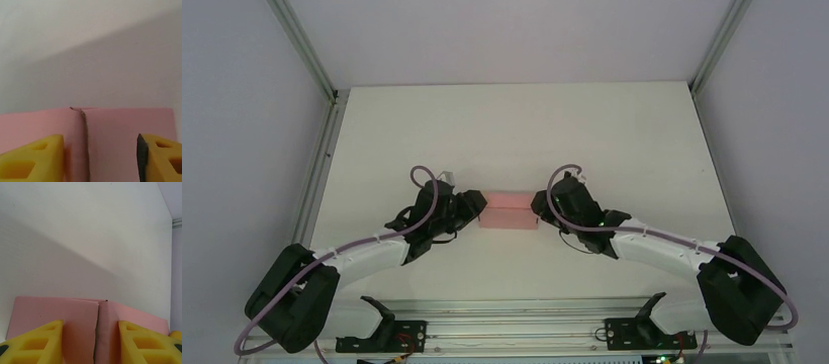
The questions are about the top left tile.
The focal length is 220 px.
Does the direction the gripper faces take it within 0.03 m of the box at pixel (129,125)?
yes
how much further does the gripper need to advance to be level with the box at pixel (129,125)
2.0 cm
